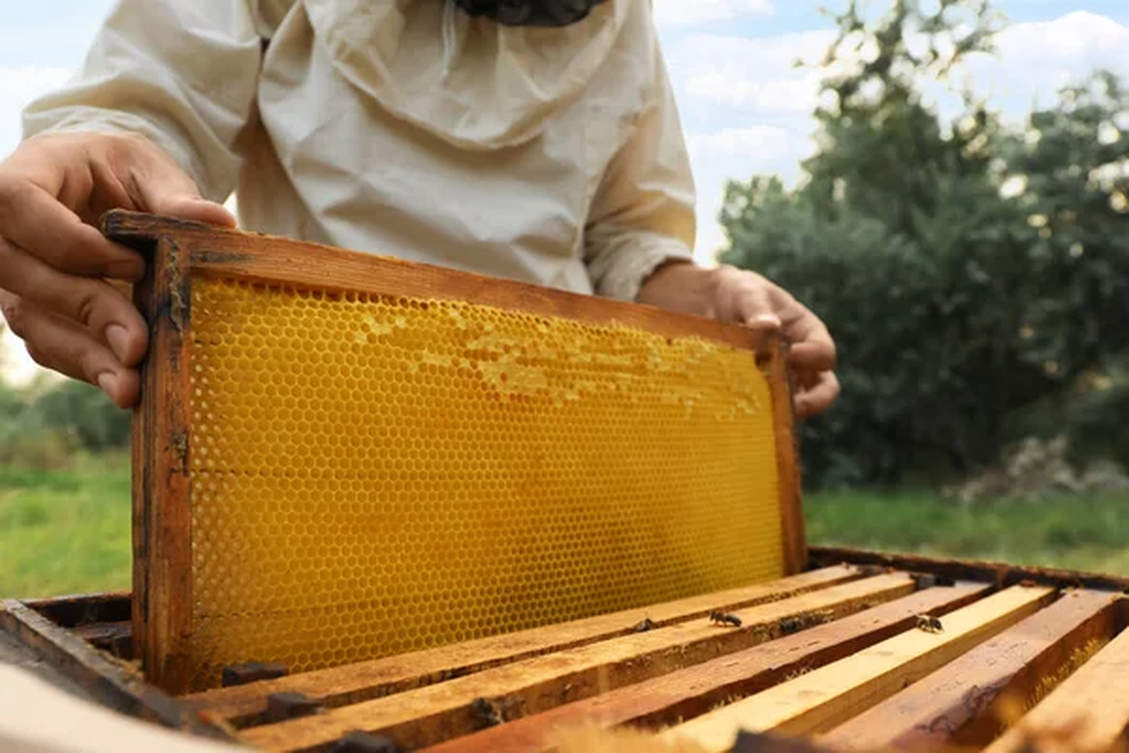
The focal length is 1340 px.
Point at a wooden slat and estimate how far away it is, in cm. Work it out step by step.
Location: (492, 650)
Edges: (187, 701), (858, 576)
Apparent span = √((858 − 187)² + (701 − 576)²) = 683 px
Physical span ≈ 38.0 cm
Distance from the camera = focal length × physical span / apparent span = 1340 × 38.0 / 683 = 74.6 cm
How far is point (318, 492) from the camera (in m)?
0.823
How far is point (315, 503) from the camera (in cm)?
82.1
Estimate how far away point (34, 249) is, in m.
0.830
